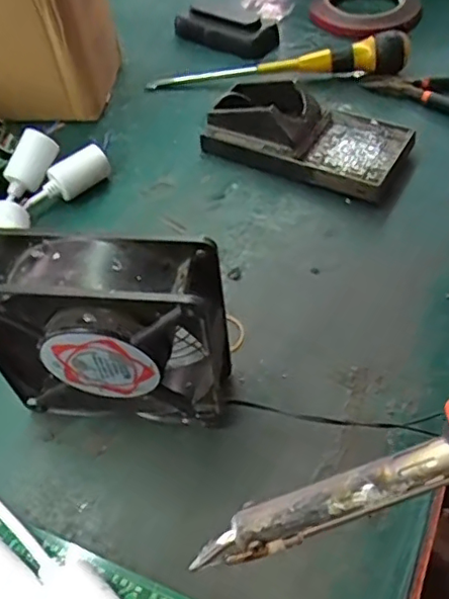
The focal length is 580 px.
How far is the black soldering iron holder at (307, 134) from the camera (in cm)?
47.1
